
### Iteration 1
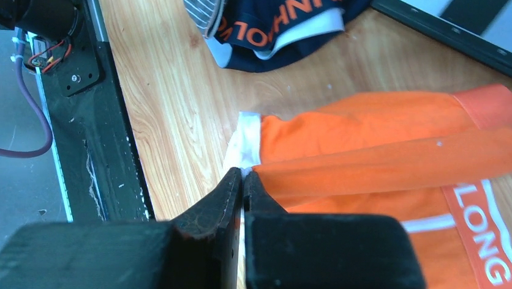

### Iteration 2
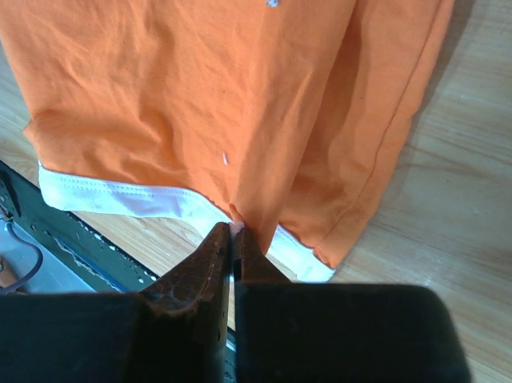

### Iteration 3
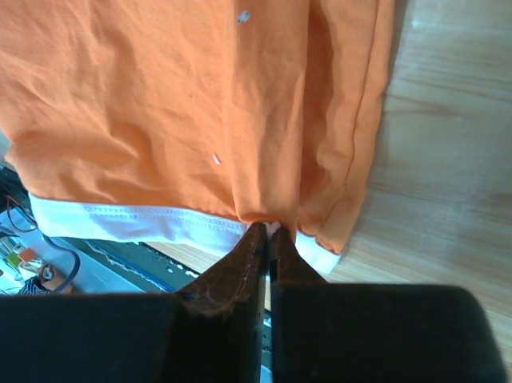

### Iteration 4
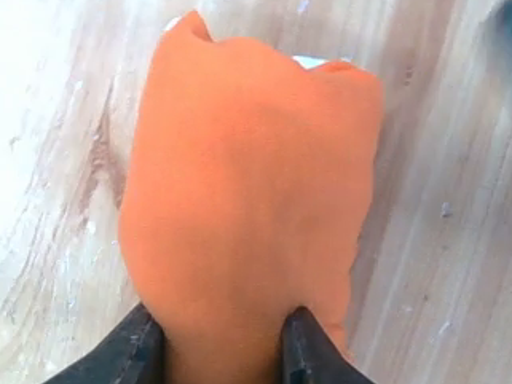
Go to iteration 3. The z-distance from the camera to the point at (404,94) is 0.096 m.
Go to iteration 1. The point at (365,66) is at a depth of 0.247 m.
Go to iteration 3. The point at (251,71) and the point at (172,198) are 0.105 m apart.
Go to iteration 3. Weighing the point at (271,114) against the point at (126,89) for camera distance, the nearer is the point at (271,114).
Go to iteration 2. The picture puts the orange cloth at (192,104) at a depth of 0.168 m.
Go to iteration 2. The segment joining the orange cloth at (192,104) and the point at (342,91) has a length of 0.078 m.
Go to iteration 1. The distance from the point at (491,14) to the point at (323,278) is 0.269 m.
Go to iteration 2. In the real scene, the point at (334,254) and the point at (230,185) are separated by 0.063 m, point to point.
